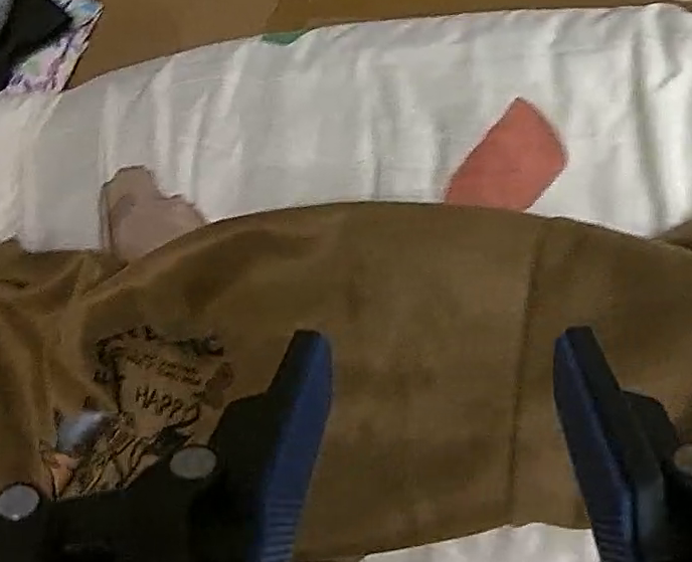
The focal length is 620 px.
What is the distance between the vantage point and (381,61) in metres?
0.37

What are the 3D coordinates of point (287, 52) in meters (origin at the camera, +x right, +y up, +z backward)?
(-0.044, 0.157, -0.412)

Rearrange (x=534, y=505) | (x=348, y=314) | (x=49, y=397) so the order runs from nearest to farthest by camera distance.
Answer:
(x=534, y=505) → (x=348, y=314) → (x=49, y=397)

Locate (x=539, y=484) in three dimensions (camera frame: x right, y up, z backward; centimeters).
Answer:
(7.1, -8.0, -22.3)

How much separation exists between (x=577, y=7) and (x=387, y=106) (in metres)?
0.13

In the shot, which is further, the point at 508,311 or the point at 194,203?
the point at 194,203

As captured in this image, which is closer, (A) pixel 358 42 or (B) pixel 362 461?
(B) pixel 362 461

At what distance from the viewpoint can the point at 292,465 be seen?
0.312 feet

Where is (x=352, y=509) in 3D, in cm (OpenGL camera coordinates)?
(0.0, -10.3, -26.6)

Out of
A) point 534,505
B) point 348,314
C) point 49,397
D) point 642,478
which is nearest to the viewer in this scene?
point 642,478

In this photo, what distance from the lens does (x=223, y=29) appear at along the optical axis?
1.598 feet

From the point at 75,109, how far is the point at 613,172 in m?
0.47

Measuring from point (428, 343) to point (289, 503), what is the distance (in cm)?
17.2

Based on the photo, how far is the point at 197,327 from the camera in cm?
33.5

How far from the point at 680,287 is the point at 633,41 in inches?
6.31

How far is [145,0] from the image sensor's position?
571mm

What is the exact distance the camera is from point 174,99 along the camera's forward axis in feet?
1.49

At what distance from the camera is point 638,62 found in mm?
276

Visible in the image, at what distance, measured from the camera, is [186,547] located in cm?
7.0

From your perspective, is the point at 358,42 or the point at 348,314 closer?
the point at 348,314

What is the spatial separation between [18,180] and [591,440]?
579 millimetres

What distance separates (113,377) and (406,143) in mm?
230

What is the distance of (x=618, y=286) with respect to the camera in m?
0.21
